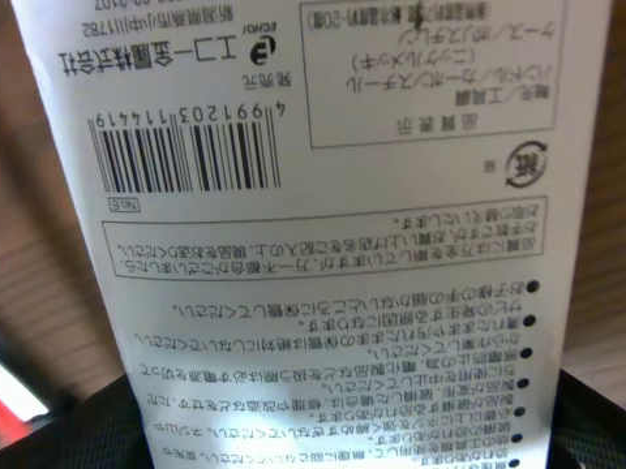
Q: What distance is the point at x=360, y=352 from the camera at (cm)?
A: That's 6.6cm.
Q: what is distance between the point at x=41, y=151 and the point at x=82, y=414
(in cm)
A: Straight line: 6.1cm.
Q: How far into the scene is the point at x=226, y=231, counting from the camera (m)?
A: The depth is 0.062m.
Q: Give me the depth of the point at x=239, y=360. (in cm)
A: Roughly 6.9cm from the viewpoint.
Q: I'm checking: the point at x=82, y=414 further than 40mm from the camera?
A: Yes.
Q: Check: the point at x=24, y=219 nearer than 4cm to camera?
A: No.
